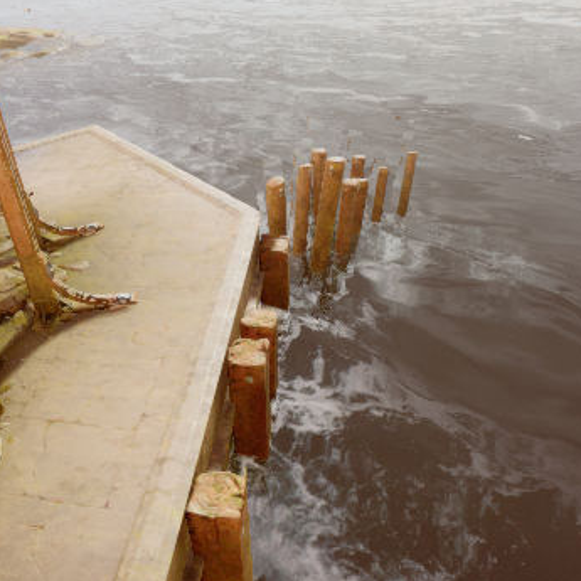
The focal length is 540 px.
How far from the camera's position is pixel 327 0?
1653 inches

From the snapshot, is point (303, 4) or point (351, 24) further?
point (303, 4)

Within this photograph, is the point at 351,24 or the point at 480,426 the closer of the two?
the point at 480,426

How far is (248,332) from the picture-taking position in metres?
6.32

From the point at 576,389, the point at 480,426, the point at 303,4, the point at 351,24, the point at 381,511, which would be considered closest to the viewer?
the point at 381,511

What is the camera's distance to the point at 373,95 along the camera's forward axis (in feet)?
69.1

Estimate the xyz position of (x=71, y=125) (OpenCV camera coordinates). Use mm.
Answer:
(-8475, -6362, 19590)

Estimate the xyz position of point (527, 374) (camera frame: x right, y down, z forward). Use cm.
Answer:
(342, 126, 878)

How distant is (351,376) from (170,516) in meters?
5.10

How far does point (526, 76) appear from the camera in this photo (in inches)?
870

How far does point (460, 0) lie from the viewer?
3767cm

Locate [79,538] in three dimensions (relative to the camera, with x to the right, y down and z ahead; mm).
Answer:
(-1546, 1808, 3721)

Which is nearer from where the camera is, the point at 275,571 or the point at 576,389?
the point at 275,571

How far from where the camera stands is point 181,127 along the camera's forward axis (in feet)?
62.0

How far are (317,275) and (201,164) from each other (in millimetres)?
8113

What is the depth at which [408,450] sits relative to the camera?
7.53 metres

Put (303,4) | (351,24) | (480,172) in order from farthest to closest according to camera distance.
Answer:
(303,4), (351,24), (480,172)

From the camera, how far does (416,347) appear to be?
30.3 feet

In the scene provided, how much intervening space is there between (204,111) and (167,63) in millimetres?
9485

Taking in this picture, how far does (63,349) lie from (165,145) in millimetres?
13271

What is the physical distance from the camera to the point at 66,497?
3980 mm

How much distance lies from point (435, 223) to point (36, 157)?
8685 millimetres

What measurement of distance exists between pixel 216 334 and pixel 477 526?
3.83 meters
